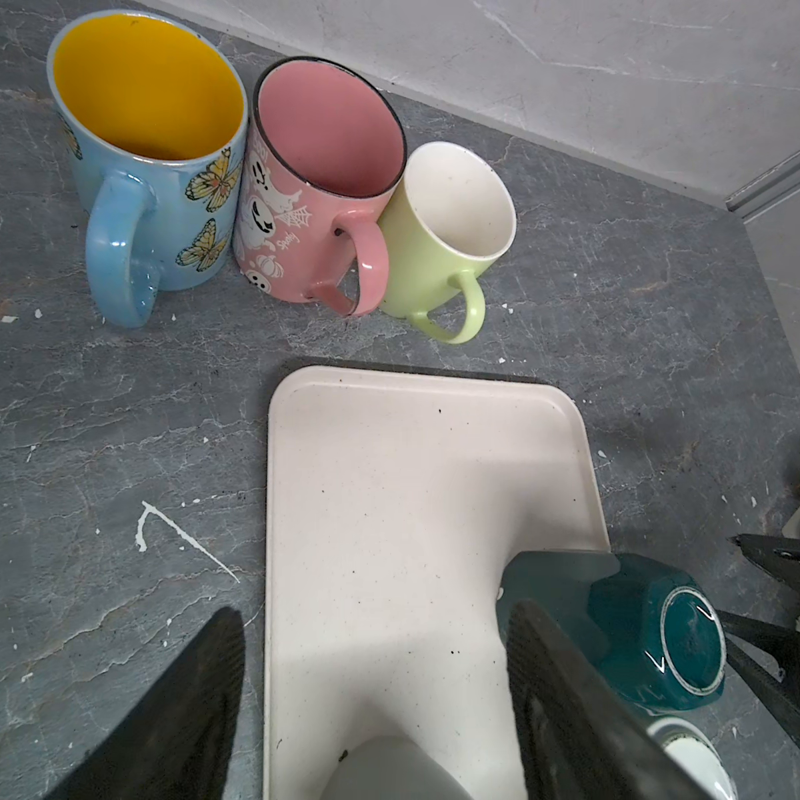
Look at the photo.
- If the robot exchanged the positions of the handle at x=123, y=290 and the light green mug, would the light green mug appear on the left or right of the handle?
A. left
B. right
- A
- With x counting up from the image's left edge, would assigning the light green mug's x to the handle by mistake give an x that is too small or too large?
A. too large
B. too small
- A
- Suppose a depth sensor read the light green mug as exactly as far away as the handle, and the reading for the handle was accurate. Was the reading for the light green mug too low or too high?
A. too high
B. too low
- B
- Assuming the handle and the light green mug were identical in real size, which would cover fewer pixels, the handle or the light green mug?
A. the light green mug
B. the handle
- A
